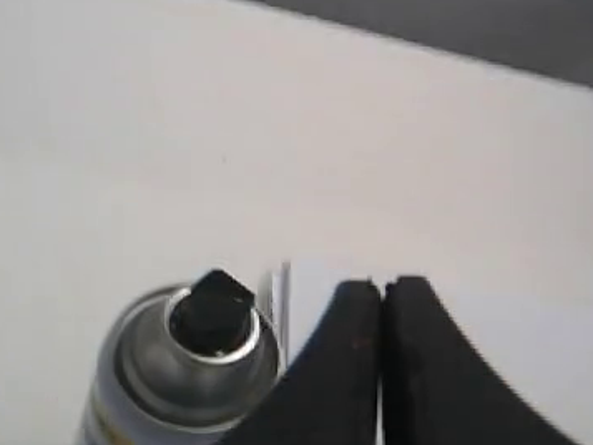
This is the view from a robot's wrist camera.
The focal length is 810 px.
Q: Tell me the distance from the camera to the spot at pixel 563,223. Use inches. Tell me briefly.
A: It's about 23.1 inches away.
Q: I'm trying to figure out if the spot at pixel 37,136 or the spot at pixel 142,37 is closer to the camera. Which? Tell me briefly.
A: Looks like the spot at pixel 37,136.
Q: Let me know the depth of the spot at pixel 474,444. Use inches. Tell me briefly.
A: I'd estimate 2.9 inches.
